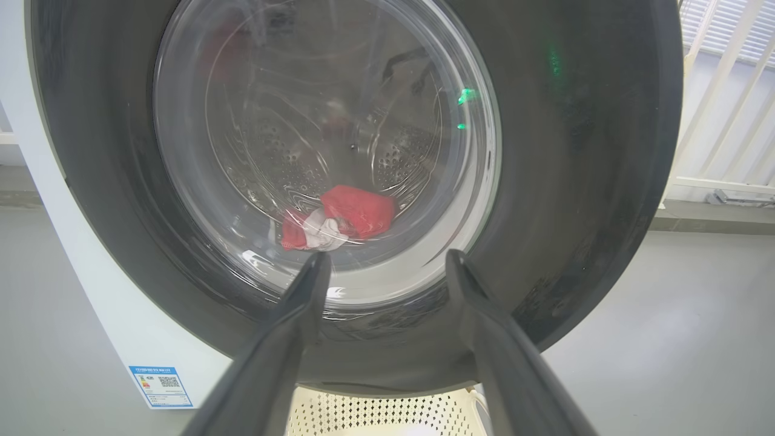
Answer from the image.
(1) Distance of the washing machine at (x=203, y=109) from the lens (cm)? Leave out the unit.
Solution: 29.4
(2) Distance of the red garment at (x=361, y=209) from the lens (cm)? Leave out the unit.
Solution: 40.2
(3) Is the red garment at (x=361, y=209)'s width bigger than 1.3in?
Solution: yes
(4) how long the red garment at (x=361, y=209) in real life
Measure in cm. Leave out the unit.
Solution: 9.5
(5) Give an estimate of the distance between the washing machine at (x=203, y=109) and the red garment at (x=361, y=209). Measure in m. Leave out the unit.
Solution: 0.213
